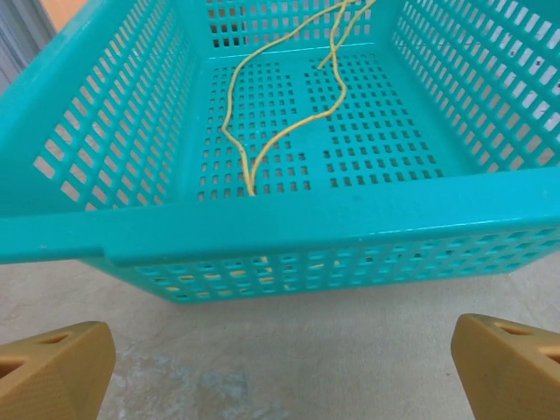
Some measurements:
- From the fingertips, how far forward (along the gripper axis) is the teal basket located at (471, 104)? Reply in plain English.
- Only counting the approach direction, the teal basket located at (471, 104) is forward of the fingertip plane by 0.166 meters.
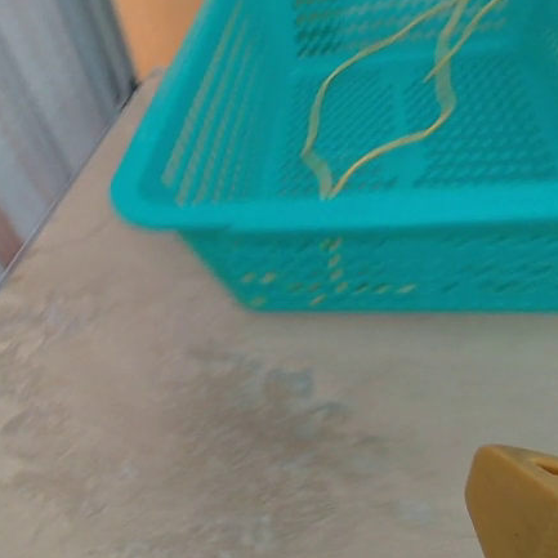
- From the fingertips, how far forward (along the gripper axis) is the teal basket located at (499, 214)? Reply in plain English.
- Only counting the approach direction, the teal basket located at (499, 214) is forward of the fingertip plane by 0.085 meters.
